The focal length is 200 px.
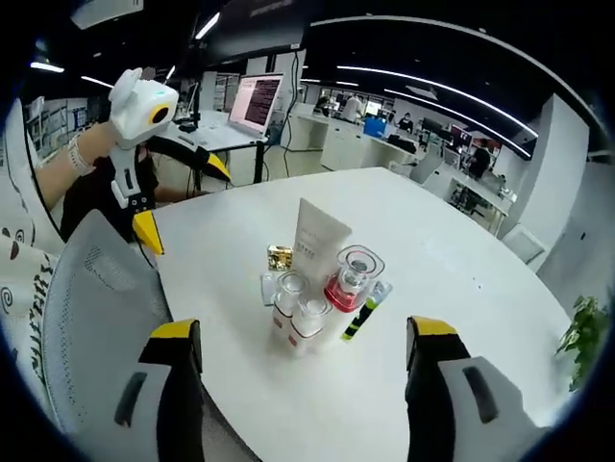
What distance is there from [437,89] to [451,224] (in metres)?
5.318

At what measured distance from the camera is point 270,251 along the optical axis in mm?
397

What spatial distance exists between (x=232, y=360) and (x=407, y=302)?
32.0 centimetres

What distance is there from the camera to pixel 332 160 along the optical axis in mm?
2885

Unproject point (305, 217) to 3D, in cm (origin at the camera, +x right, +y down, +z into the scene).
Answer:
(0.0, -1.4, 19.4)

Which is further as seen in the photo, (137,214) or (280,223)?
(280,223)

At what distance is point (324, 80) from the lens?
4315 mm

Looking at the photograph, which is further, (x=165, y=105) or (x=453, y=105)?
(x=453, y=105)

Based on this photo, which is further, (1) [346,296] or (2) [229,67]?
(2) [229,67]

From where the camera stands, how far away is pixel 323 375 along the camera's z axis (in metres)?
0.218

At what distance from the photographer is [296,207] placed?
0.554m

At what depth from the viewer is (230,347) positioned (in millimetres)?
230

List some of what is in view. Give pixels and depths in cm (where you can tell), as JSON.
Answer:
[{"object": "tall white tube", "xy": [319, 241], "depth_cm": 18.9}, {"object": "lit screen", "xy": [255, 101], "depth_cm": 62.0}, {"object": "red collar", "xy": [351, 279], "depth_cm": 17.1}, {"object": "potted plant", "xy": [581, 337]}, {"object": "dark green packet", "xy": [363, 313]}, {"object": "grey mesh chair", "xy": [96, 308]}]

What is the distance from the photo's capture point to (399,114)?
439.6 cm

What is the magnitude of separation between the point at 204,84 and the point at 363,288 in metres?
5.776

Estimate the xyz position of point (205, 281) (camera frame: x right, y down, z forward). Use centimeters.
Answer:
(-17.0, 8.5, 31.0)

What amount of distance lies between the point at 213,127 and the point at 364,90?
534.2 cm

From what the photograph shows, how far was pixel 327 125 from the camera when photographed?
3.392 meters
